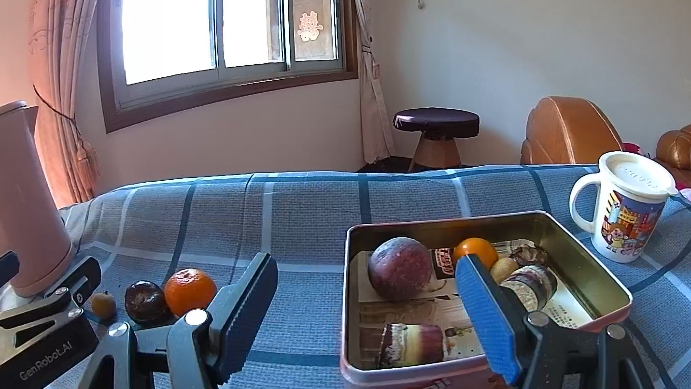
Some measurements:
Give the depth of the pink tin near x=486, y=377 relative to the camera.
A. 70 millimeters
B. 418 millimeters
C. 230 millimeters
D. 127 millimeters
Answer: D.
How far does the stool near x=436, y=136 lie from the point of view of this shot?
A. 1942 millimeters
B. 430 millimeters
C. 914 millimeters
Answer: A.
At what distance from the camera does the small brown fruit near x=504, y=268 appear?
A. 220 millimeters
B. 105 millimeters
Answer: A.
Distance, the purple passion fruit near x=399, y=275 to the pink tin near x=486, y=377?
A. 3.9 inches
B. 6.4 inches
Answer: A.
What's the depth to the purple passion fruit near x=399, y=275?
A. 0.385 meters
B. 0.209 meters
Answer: B.
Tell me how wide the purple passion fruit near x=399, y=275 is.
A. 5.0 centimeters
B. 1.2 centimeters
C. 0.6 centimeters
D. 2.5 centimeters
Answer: A.
